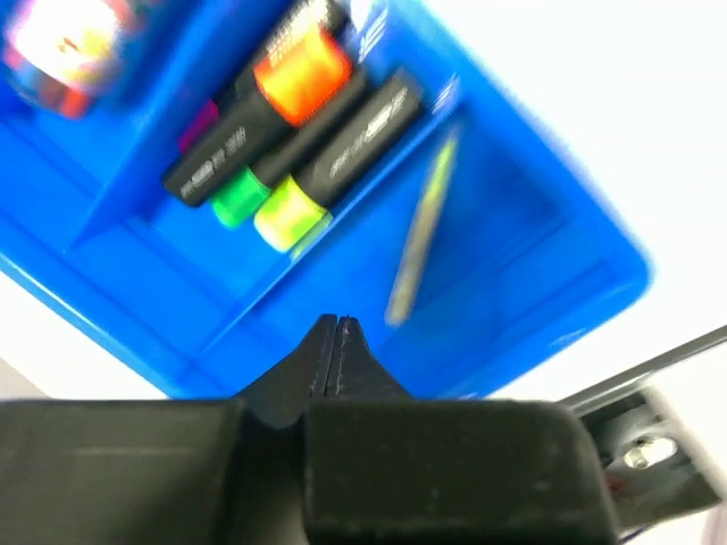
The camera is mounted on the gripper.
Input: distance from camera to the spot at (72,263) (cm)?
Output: It's roughly 21.2 cm from the lens.
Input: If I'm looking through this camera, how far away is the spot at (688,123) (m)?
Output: The spot at (688,123) sits about 0.199 m away.
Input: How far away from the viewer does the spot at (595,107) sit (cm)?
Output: Roughly 20.2 cm.
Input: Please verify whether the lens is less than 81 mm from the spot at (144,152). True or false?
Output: False
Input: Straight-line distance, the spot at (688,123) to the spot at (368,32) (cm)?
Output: About 15.0 cm.
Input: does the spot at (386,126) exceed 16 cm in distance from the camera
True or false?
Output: True
